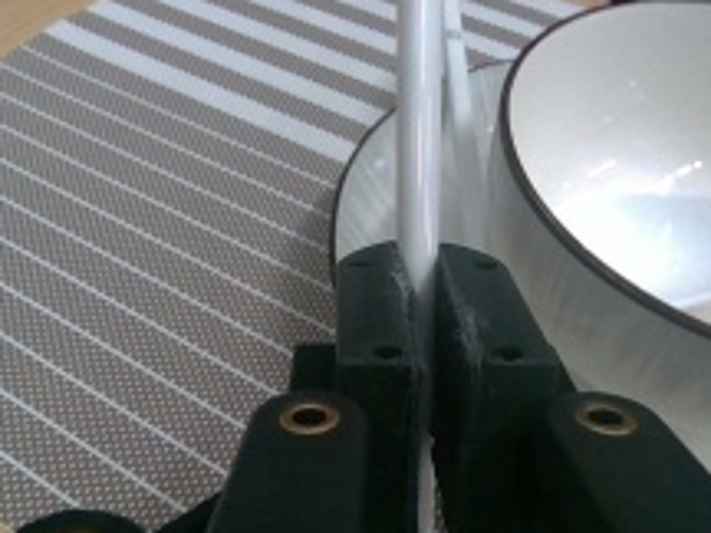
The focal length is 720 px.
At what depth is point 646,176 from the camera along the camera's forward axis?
0.638ft

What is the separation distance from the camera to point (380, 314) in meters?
0.089

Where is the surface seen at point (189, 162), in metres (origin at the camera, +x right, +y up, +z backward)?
(-0.057, 0.036, -0.247)

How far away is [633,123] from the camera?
0.193 m

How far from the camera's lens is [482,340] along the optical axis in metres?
0.081

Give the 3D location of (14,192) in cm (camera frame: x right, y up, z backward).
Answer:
(-11.2, 2.4, -23.4)

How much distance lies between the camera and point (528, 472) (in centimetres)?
7.6

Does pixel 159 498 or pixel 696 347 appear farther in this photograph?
pixel 159 498

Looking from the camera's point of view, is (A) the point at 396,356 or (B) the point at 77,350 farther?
(B) the point at 77,350

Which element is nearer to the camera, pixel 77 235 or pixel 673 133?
pixel 673 133

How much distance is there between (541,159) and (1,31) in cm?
23.3

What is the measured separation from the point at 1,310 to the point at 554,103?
16.2 cm

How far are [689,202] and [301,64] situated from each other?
0.162m

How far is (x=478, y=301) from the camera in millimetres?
91

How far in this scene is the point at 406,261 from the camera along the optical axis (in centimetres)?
10.6

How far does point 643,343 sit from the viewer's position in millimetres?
131

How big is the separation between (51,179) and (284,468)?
0.673 feet
